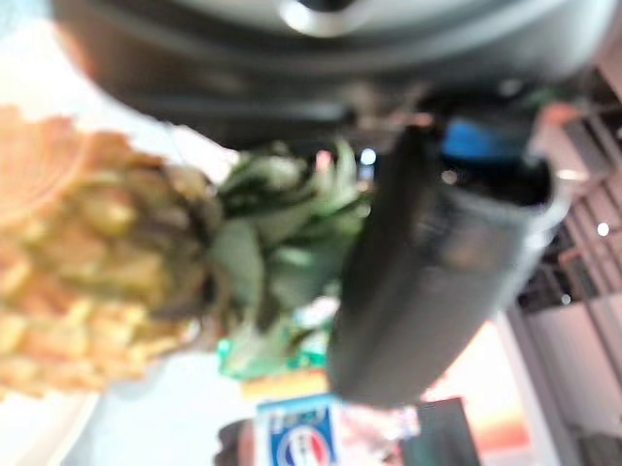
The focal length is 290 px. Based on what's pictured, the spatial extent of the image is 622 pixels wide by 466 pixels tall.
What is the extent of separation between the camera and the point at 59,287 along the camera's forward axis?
0.079 meters

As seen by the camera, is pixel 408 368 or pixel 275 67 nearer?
pixel 275 67

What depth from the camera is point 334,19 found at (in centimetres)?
3.7

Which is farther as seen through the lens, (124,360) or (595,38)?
(124,360)

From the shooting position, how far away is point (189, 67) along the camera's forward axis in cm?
4.3

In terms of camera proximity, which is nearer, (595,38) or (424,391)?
(595,38)

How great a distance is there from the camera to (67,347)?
8.4 centimetres

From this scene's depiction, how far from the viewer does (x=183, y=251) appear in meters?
0.090

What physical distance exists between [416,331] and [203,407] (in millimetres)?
385

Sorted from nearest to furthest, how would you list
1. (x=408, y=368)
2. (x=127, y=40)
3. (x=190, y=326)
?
(x=127, y=40) < (x=408, y=368) < (x=190, y=326)

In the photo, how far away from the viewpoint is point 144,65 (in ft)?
0.141

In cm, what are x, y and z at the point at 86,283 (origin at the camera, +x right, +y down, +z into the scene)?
(-6.5, 1.1, 8.1)

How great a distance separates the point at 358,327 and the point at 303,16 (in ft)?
0.187

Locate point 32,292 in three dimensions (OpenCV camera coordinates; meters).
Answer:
(-0.078, 0.013, 0.078)

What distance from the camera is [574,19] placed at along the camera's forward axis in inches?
1.55

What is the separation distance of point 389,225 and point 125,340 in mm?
85

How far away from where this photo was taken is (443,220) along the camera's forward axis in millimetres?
45

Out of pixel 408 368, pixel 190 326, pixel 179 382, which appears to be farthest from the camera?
pixel 179 382

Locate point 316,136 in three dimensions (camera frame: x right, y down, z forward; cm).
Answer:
(-0.2, -2.3, 6.3)

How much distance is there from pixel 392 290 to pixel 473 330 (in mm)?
18

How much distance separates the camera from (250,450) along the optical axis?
0.316 meters

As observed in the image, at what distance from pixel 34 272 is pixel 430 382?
0.107 metres

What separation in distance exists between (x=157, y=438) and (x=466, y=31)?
1.215 ft
